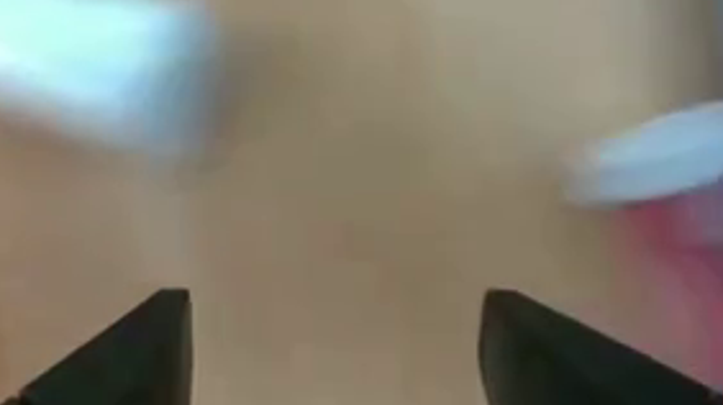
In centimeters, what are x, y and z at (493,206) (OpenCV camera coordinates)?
(2.2, 0.1, 14.3)

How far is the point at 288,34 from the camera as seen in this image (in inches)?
5.67

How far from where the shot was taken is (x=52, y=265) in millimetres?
153

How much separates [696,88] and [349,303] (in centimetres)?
6.7

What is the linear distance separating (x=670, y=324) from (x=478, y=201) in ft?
0.121

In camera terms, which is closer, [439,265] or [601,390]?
[601,390]

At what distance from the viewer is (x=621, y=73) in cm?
13.9

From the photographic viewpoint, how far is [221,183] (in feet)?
0.485

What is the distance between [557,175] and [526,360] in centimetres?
5.5

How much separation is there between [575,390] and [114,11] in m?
0.087

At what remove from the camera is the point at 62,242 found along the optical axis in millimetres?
152

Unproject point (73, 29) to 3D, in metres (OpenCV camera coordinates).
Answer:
(-0.044, -0.027, 0.123)

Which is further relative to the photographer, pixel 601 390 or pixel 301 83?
pixel 301 83

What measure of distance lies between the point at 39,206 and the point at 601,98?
10.2cm

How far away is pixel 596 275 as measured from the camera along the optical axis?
0.143 meters

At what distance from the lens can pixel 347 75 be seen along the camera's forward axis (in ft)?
0.471

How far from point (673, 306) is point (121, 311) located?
0.315 feet

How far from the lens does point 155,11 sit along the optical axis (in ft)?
0.417

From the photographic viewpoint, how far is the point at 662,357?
0.470 ft

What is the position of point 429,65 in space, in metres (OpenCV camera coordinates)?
(0.011, -0.023, 0.142)
